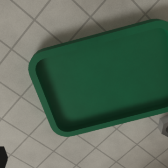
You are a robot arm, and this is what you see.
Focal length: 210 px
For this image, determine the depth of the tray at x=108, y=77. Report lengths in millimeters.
181 millimeters
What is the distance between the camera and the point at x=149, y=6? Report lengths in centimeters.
16.1 centimeters
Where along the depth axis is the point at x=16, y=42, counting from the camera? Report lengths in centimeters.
16.9 centimeters
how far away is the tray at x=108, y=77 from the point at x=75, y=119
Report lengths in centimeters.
5.2 centimeters
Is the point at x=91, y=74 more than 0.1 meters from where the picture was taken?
yes
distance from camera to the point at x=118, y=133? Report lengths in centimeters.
21.0 centimeters
